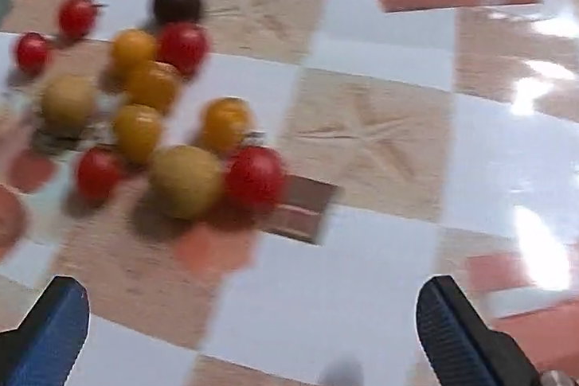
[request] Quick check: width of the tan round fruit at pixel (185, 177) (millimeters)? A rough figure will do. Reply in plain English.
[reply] It measures about 25 mm.
